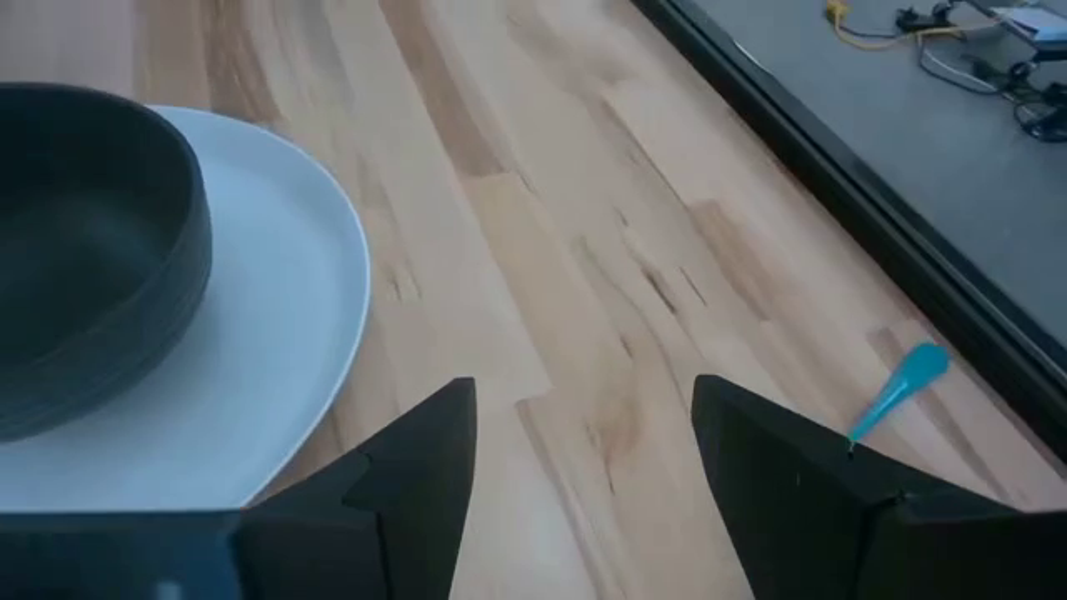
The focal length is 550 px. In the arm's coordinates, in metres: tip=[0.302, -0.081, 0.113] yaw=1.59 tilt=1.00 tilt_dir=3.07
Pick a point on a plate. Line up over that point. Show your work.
Plate: at (184, 447)
Spot straight below the gripper: (513, 545)
Offset right in the picture ≈ -0.135 m
Offset up in the picture ≈ 0.033 m
Picture right, in the arm's axes = (cos(yaw), sin(yaw)) = (cos(1.59), sin(1.59)) = (-0.019, 1.000)
Picture up, in the arm's axes = (-sin(yaw), cos(yaw)) = (-1.000, -0.019)
Move = offset right × picture right + offset up × picture up = -0.135 × (-0.019, 1.000) + 0.033 × (-1.000, -0.019) = (-0.030, -0.136) m
Goal = tip + move = (0.302, -0.081) + (-0.030, -0.136) = (0.272, -0.217) m
Distance to move = √((-0.030)² + (-0.136)²) = 0.139 m
Lined up before moving (within 0.02 m)? 0.139 ≥ 0.02, so no
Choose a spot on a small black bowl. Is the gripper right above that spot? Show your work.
Small black bowl: at (105, 224)
Spot straight below the gripper: (513, 545)
Offset right in the picture ≈ -0.191 m
Offset up in the picture ≈ 0.121 m
Picture right, in the arm's axes = (cos(yaw), sin(yaw)) = (cos(1.59), sin(1.59)) = (-0.019, 1.000)
Picture up, in the arm's axes = (-sin(yaw), cos(yaw)) = (-1.000, -0.019)
Move = offset right × picture right + offset up × picture up = -0.191 × (-0.019, 1.000) + 0.121 × (-1.000, -0.019) = (-0.117, -0.193) m
Goal = tip + move = (0.302, -0.081) + (-0.117, -0.193) = (0.185, -0.274) m
Distance to move = √((-0.117)² + (-0.193)²) = 0.226 m
Lined up (within 0.02 m)? 0.226 ≥ 0.02, so no
